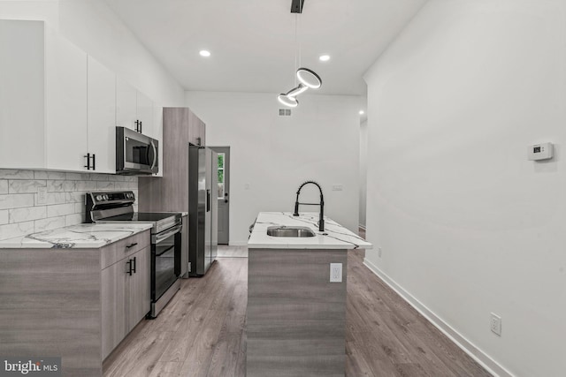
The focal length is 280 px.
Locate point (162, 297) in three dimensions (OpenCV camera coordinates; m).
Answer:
(-1.21, 1.10, 2.79)

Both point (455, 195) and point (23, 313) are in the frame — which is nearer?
point (23, 313)

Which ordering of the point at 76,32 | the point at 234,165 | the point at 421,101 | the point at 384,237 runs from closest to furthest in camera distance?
the point at 76,32 < the point at 421,101 < the point at 384,237 < the point at 234,165

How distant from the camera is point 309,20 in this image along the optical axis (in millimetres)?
3111

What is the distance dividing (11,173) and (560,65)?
11.2 feet

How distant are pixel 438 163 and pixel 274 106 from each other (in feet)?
12.3

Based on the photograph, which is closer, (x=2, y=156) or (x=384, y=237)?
(x=2, y=156)

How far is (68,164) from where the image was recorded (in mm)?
1867

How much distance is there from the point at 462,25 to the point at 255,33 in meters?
2.19

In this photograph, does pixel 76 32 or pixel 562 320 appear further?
pixel 76 32

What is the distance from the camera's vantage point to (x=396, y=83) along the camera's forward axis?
3.48 meters

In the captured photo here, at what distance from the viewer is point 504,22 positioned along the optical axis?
1894 mm

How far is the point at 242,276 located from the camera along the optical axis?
3857 millimetres

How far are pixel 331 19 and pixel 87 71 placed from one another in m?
2.46

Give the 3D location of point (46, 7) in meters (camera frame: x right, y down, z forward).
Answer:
(-1.77, -1.36, 2.08)

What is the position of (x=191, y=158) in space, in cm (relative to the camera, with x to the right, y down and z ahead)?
(-123, -40, 374)

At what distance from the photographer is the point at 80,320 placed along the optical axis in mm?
1757

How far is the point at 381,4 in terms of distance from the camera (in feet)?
9.29

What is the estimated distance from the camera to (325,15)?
3012 mm

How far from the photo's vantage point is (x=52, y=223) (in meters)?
2.17

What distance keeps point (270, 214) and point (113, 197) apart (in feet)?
5.51

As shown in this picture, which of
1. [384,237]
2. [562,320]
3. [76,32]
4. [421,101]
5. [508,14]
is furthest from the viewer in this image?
[384,237]

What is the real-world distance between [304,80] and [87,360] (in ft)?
8.58
